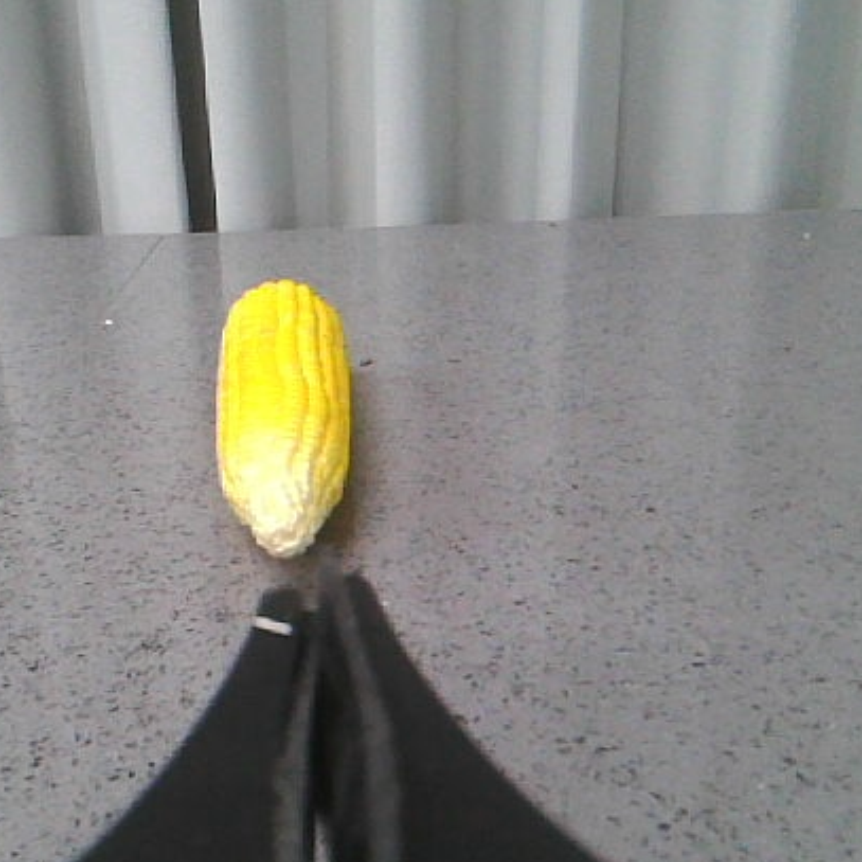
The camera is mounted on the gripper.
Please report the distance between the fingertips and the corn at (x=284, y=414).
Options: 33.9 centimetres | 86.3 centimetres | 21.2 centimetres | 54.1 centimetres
21.2 centimetres
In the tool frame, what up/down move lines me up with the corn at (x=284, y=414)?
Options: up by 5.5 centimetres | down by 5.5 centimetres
down by 5.5 centimetres
